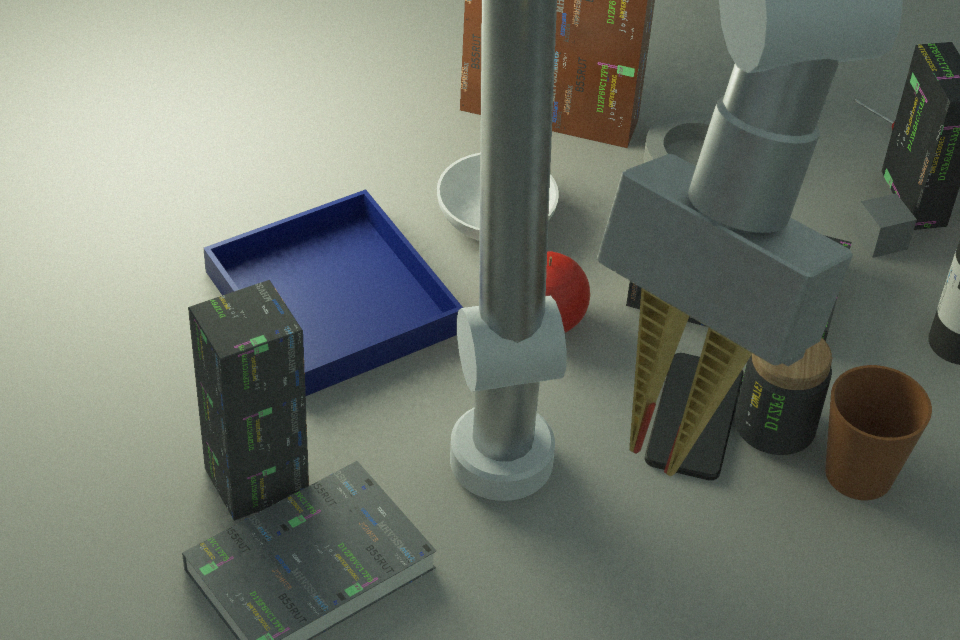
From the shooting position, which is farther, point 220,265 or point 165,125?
point 165,125

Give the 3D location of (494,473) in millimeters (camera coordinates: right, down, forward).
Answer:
(13, 136, 1565)

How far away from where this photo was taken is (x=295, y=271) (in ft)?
5.832

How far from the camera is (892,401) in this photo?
160.2 centimetres

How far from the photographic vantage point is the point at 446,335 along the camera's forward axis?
172.1 cm

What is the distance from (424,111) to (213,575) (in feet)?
2.217

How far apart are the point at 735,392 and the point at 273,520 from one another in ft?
1.508

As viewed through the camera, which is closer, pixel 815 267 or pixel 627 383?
pixel 815 267

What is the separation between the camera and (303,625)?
57.34 inches

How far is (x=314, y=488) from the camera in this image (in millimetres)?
1557

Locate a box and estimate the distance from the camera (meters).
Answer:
(927, 136), 1.803 meters

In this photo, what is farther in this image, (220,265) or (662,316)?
(220,265)

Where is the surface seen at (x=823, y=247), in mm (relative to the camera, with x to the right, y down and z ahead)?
(199, -42, 1028)

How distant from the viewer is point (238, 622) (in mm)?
1456

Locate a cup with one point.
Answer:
[875, 413]

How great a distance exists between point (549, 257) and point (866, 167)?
0.438 m

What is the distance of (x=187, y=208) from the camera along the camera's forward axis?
1.840 meters

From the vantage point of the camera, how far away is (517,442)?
61.44 inches

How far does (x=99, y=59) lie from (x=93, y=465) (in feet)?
1.963
